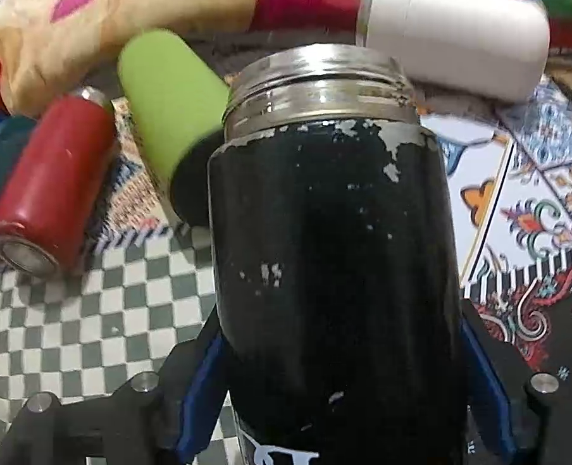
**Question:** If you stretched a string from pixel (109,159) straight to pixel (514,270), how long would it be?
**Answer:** 26.0 cm.

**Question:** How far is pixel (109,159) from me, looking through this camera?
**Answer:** 24.1 cm.

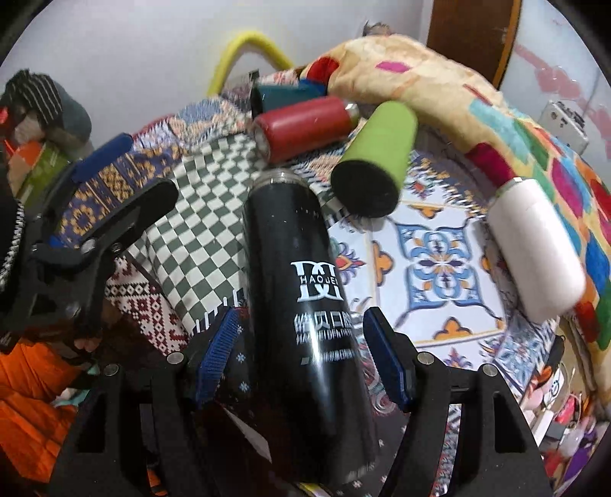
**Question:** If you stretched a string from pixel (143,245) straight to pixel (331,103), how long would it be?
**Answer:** 29.7 cm.

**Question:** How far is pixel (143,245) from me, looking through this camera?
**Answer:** 26.5 cm.

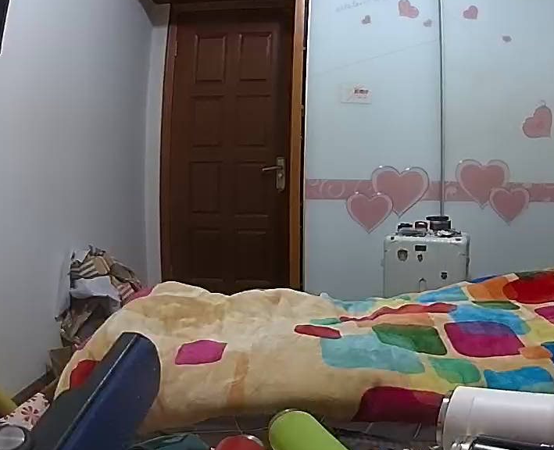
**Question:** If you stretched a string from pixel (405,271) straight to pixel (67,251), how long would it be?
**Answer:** 149.8 cm.

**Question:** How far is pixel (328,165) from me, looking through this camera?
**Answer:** 235.0 cm.

